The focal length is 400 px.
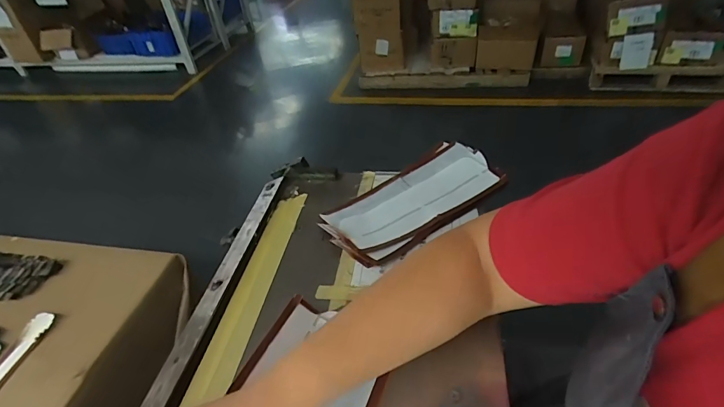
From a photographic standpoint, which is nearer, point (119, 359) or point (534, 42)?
point (119, 359)

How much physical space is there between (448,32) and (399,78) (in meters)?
0.699

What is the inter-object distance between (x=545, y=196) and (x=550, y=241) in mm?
45

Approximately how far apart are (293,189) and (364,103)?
7.817 feet

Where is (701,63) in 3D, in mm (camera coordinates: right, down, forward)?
(1655, -681, 1943)

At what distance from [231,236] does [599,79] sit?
2.289m

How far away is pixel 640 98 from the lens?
6.851ft

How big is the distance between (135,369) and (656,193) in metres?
0.737

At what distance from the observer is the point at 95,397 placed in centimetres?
58.9

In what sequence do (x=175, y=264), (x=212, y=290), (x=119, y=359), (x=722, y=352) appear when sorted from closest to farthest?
(x=722, y=352) → (x=212, y=290) → (x=119, y=359) → (x=175, y=264)

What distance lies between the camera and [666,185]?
0.211 m

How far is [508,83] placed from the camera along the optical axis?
245.4 cm

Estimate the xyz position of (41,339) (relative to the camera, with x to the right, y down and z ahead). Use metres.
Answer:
(-0.472, 0.201, 0.586)

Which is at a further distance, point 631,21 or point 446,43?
point 446,43

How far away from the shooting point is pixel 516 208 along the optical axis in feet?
1.006

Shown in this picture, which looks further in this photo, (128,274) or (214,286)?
(128,274)

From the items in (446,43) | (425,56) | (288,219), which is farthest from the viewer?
(425,56)

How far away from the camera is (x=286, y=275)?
48.7 cm

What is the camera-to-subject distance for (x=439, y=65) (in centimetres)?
250.8

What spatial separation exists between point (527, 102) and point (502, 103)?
158 mm

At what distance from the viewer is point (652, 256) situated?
0.731ft

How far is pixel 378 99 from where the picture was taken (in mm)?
2762

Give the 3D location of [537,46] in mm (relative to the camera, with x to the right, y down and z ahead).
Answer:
(892, -795, 2020)
